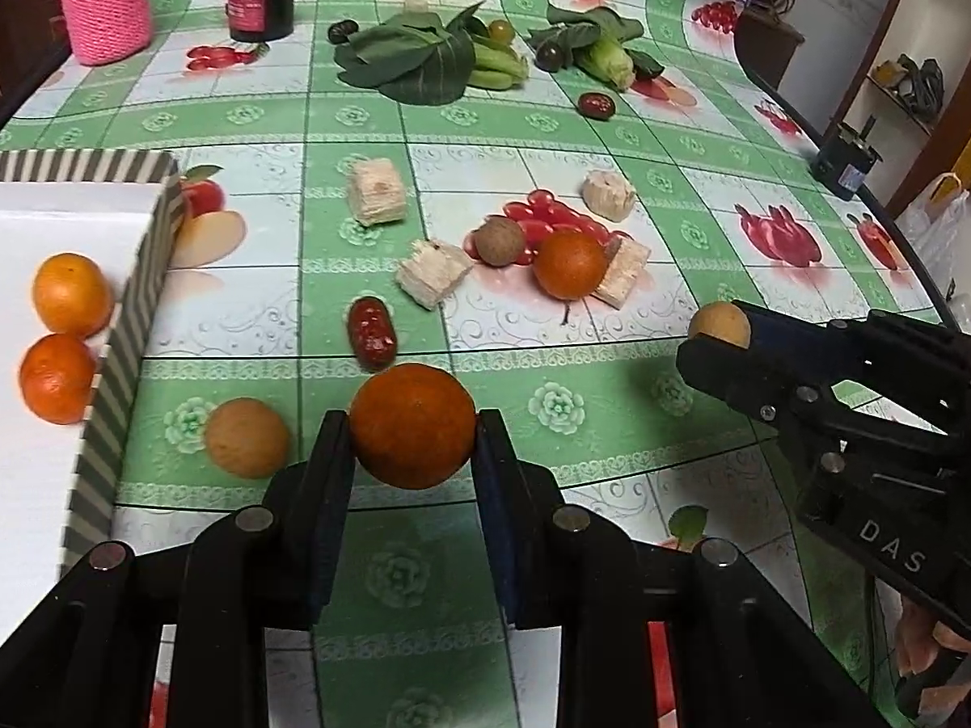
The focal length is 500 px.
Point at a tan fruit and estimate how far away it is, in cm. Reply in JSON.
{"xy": [247, 439], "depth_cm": 13.8}
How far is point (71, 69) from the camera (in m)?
0.32
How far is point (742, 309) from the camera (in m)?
0.15
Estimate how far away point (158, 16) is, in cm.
39.9
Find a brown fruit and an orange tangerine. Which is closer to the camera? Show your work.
Brown fruit: at (501, 241), depth ~ 21.2 cm
Orange tangerine: at (412, 424), depth ~ 10.7 cm
Compare the depths: 10.7 < 21.2
Answer: orange tangerine
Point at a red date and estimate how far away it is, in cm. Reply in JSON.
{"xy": [371, 330], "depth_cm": 17.6}
